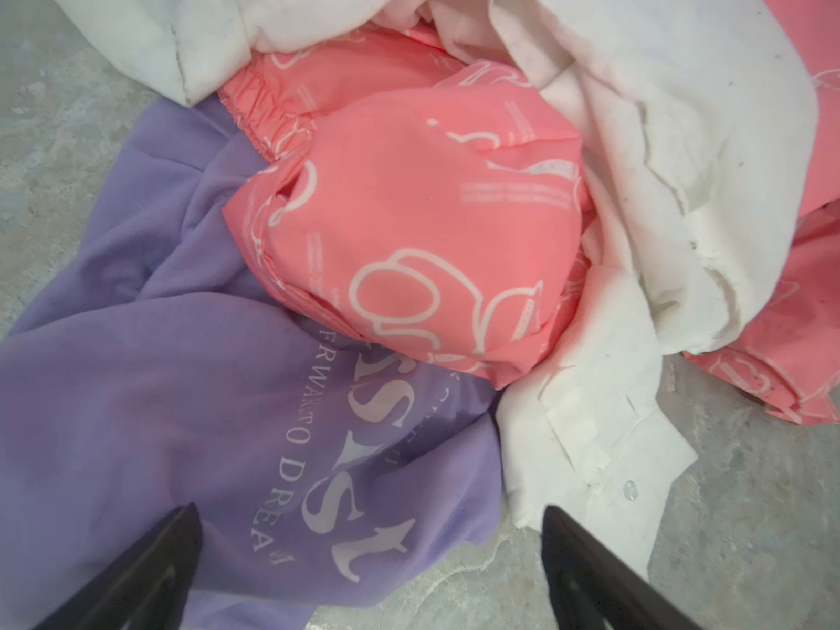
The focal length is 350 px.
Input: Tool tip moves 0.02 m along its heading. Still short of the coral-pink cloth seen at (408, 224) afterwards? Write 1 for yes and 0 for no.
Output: 1
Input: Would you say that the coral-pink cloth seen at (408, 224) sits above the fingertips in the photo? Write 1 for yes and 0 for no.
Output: 1.
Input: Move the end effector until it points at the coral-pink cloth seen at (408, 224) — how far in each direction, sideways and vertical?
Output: Right 0.013 m, then up 0.066 m.
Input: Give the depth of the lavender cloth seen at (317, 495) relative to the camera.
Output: About 0.146 m.
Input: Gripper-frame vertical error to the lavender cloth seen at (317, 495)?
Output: Down 0.038 m.
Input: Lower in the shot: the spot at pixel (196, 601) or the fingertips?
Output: The spot at pixel (196, 601).
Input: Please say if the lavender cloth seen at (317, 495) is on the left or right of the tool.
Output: Left.
